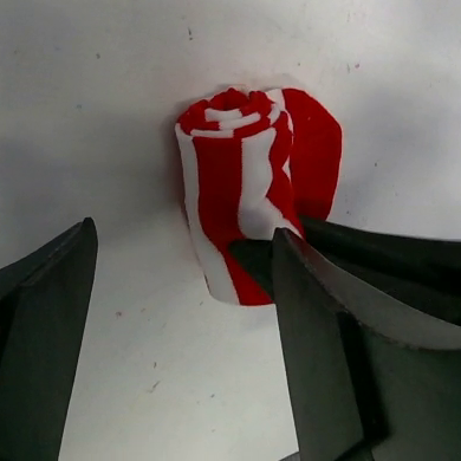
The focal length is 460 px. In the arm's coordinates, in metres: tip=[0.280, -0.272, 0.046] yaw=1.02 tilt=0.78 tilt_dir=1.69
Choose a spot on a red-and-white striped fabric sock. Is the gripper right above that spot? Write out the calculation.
Red-and-white striped fabric sock: pixel (260, 153)
Going straight down, the gripper lands at: (129, 195)
Gap right in the image ≈ 0.028 m
Gap up in the image ≈ 0.023 m
Image right, in the arm's axes = (cos(yaw), sin(yaw)) = (cos(1.02), sin(1.02)) = (0.523, 0.852)
Image up, in the arm's axes = (-sin(yaw), cos(yaw)) = (-0.852, 0.523)
Move = gap right × image right + gap up × image up = 0.028 × (0.523, 0.852) + 0.023 × (-0.852, 0.523) = (-0.005, 0.036) m
Goal = tip + move = (0.280, -0.272) + (-0.005, 0.036) = (0.275, -0.236) m
Length of the move = √((-0.005)² + 0.036²) = 0.036 m
Lined up (within 0.02 m)? 0.036 ≥ 0.02, so no
